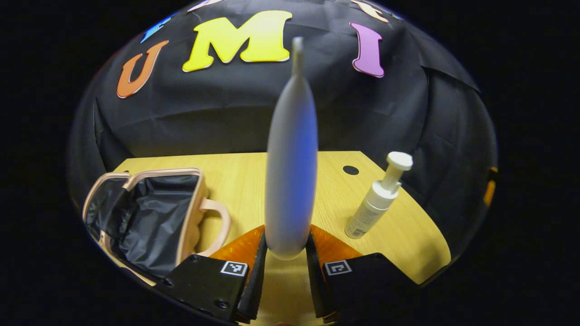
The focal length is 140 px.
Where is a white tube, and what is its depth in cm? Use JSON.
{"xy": [292, 138], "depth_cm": 6.8}
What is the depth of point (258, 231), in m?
0.121
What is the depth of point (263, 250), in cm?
9.1
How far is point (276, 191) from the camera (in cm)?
7.7
